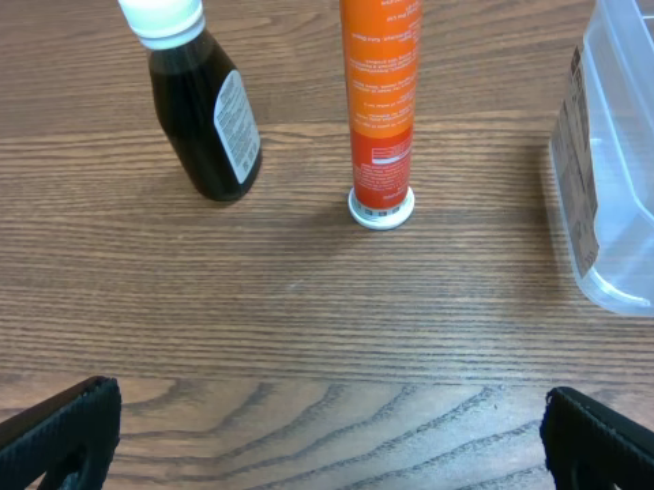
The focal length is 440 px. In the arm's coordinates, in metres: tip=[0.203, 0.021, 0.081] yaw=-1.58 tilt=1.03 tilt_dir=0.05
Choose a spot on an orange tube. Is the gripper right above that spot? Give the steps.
Orange tube: at (380, 22)
Going straight down, the gripper lands at: (348, 460)
Offset right in the picture: about 0.018 m
Offset up in the picture: about 0.110 m
Picture right, in the arm's axes = (cos(yaw), sin(yaw)) = (cos(-1.58), sin(-1.58)) = (-0.009, -1.000)
Picture up, in the arm's axes = (-sin(yaw), cos(yaw)) = (1.000, -0.009)
Move = offset right * picture right + offset up * picture up = 0.018 * (-0.009, -1.000) + 0.110 * (1.000, -0.009) = (0.110, -0.019) m
Target = tip + move = (0.203, 0.021) + (0.110, -0.019) = (0.313, 0.002) m
Length of the move = sqrt(0.110^2 + (-0.019)^2) = 0.112 m
Lined up (within 0.02 m)? 0.112 >= 0.02, so no
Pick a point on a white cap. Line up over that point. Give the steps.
White cap: at (151, 21)
Going straight down, the gripper lands at: (348, 460)
Offset right in the picture: about -0.067 m
Offset up in the picture: about 0.138 m
Picture right, in the arm's axes = (cos(yaw), sin(yaw)) = (cos(-1.58), sin(-1.58)) = (-0.009, -1.000)
Picture up, in the arm's axes = (-sin(yaw), cos(yaw)) = (1.000, -0.009)
Move = offset right * picture right + offset up * picture up = -0.067 * (-0.009, -1.000) + 0.138 * (1.000, -0.009) = (0.139, 0.066) m
Target = tip + move = (0.203, 0.021) + (0.139, 0.066) = (0.342, 0.087) m
Length of the move = sqrt(0.139^2 + 0.066^2) = 0.154 m
Lined up already (within 0.02 m)? 0.154 >= 0.02, so no
